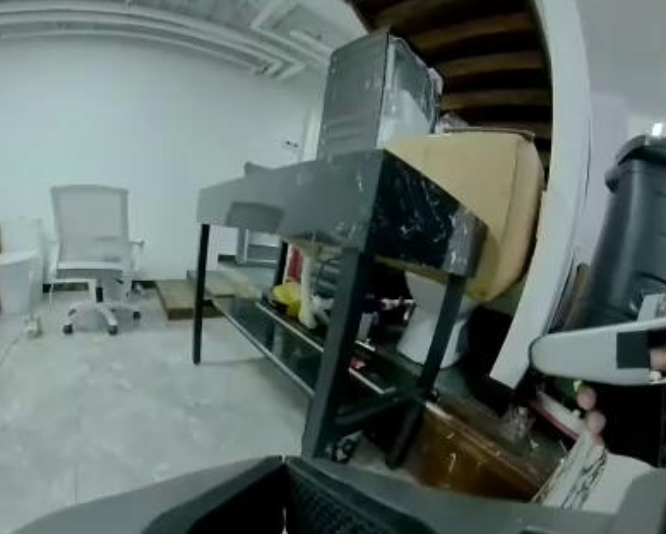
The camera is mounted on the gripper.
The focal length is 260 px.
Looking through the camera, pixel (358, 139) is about 143.1 centimeters away.
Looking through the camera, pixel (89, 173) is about 171.6 centimeters away.
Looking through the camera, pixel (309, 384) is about 61.5 centimeters away.
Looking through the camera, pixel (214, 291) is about 189.7 centimeters away.
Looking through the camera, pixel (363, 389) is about 67.5 centimeters away.
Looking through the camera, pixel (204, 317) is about 180.0 centimeters away.
